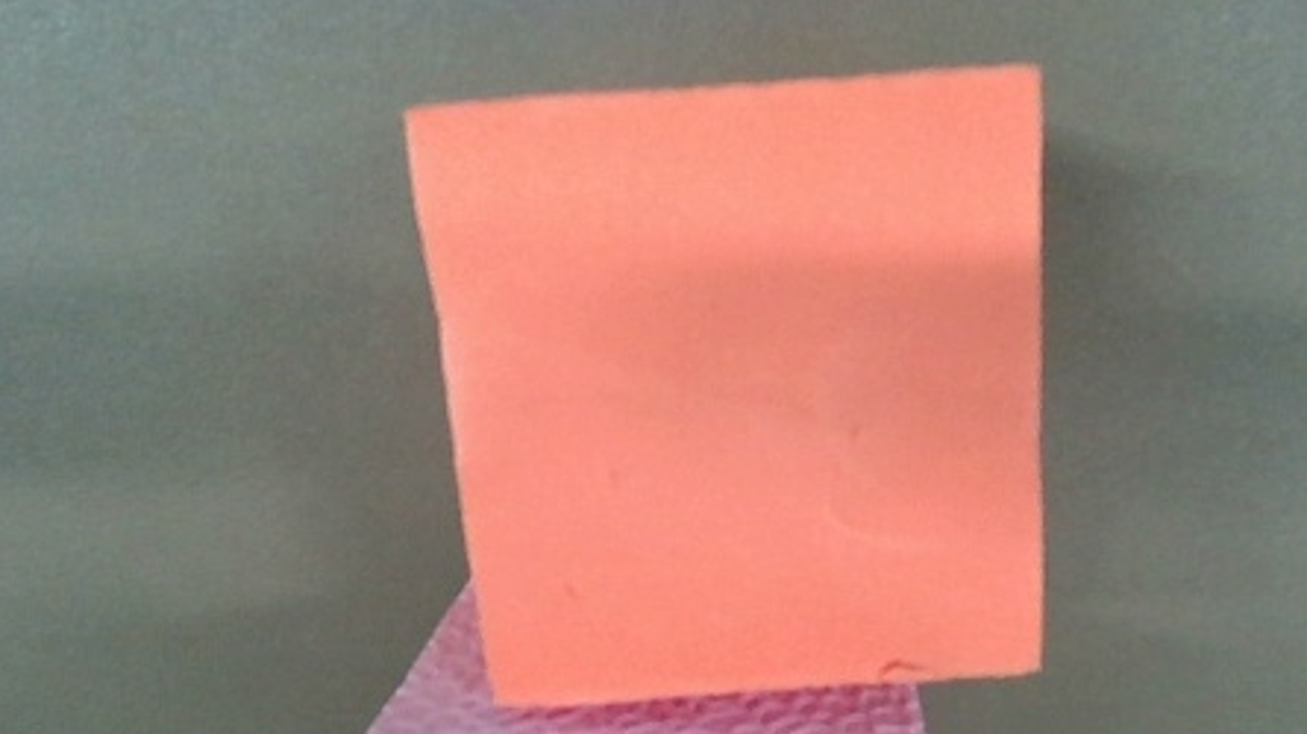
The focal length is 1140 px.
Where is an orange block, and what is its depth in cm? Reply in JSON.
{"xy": [738, 315], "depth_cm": 10.6}
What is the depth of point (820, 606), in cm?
11.4
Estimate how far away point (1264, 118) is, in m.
0.16
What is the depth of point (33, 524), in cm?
17.5
